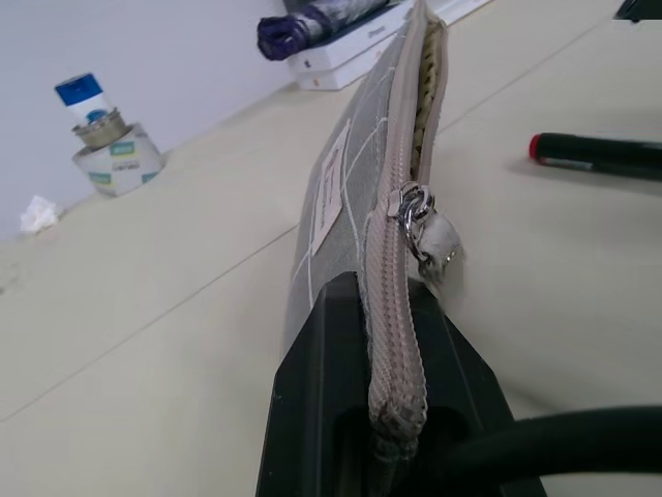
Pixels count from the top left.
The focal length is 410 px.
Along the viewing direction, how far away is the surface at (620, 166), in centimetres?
Approximately 21.6 cm.
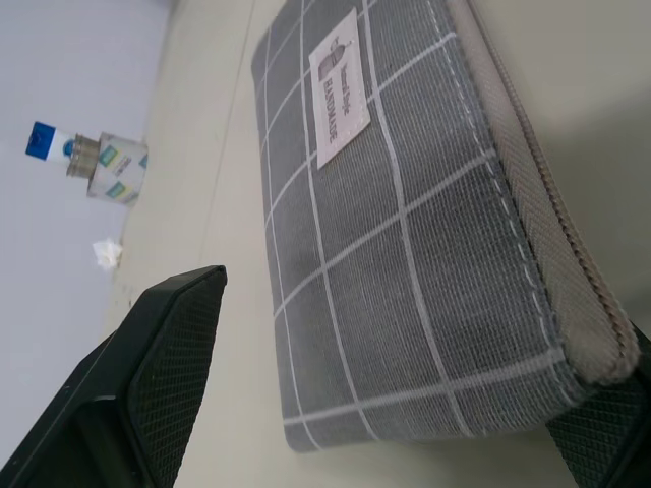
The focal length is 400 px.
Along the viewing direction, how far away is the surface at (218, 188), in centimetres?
Approximately 30.3 cm.
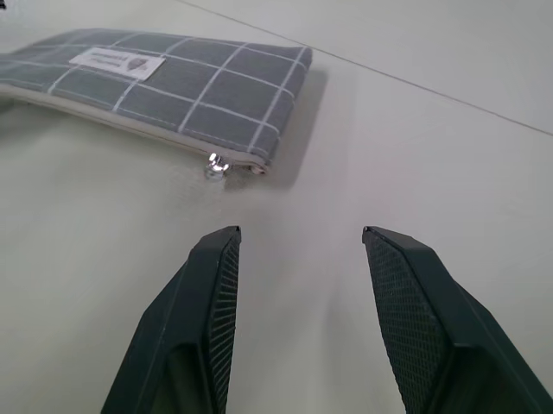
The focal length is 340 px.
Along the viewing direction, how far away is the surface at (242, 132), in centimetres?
Approximately 18.5 cm.
